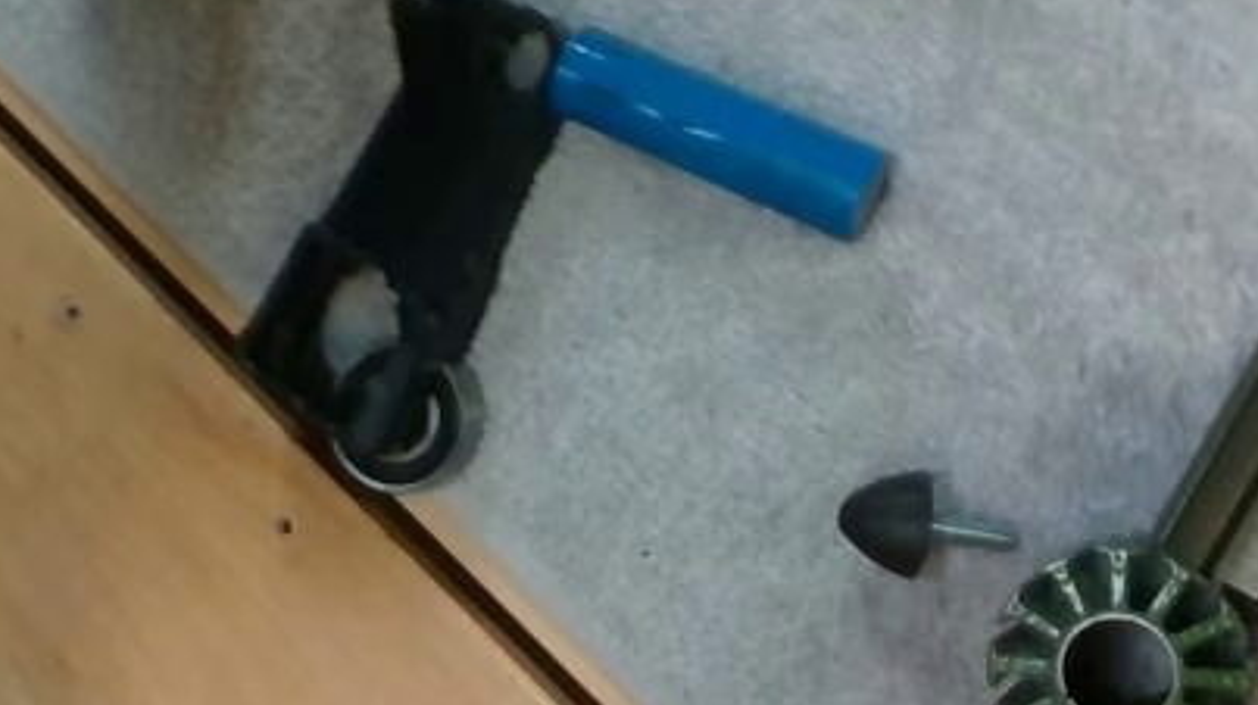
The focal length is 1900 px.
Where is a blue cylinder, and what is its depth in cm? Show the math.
Position in the image: (710, 129)
Edges: (557, 67), (880, 202)
Apparent size = √((880 - 557)² + (202 - 67)²) = 350 px
Real size ≈ 6.6 cm
Depth = focal length · real size / apparent size = 1900 · 6.6 / 350 = 35.8 cm
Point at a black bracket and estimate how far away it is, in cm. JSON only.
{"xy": [422, 244], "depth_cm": 37.5}
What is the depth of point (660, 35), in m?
0.371
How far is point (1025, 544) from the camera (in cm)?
34.6
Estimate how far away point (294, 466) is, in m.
0.400
